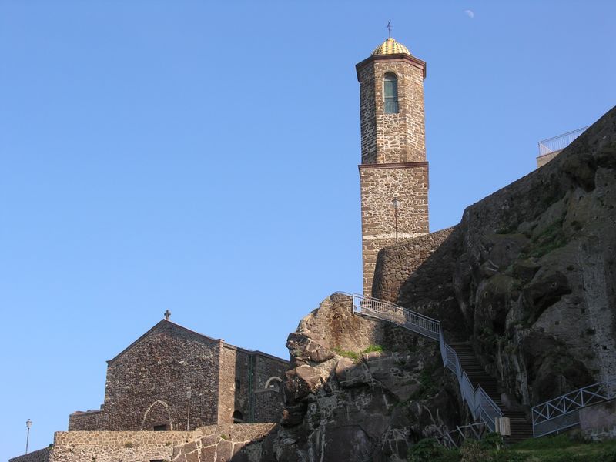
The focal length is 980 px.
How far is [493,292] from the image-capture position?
93.9ft

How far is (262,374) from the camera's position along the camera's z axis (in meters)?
41.7

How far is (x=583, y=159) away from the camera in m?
28.7

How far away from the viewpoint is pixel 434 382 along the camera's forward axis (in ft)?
102

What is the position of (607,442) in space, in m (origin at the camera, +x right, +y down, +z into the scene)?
(6.41, 4.52, 20.86)

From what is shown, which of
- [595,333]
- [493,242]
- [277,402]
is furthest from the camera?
[277,402]

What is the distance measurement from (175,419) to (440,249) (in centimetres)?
1343

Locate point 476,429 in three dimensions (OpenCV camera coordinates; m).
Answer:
(4.53, 5.33, 26.25)

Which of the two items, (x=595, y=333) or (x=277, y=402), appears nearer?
(x=595, y=333)

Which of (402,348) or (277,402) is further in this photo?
(277,402)

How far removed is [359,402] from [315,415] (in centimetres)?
164

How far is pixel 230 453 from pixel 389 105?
54.3ft

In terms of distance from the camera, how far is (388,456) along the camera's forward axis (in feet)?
97.5

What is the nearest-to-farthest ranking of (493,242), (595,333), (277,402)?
(595,333), (493,242), (277,402)

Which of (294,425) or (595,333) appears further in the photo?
(294,425)

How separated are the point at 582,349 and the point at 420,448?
199 inches

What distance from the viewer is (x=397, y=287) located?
36938 mm

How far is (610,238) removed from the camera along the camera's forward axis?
26484 millimetres

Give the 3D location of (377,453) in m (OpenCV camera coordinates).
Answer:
(2.15, 6.87, 30.17)

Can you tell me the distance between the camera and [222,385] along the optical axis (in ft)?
132

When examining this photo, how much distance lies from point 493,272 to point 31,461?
18843 millimetres

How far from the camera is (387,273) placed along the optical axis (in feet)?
123

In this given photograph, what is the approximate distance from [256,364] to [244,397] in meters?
1.59
